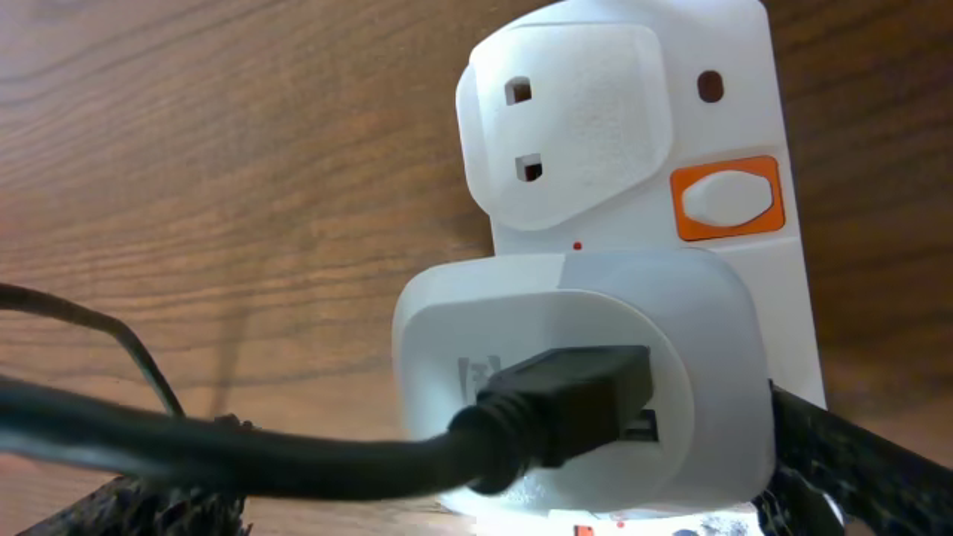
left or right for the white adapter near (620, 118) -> It's right for the white adapter near (620, 118).
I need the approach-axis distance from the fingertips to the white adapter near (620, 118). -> 3.6 centimeters.
